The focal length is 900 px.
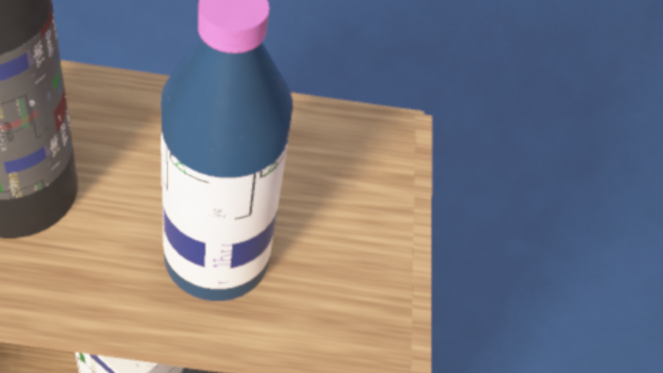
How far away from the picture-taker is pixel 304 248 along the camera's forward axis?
553 millimetres

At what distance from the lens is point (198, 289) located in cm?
51.4

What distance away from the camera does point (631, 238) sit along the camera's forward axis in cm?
136.3

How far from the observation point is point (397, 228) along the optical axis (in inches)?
22.54

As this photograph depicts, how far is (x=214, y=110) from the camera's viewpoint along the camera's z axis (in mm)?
403

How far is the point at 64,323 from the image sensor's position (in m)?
0.500

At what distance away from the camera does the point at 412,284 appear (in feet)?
1.799

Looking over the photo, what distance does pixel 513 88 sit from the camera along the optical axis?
1.519 m

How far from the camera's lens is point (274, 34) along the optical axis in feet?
4.989
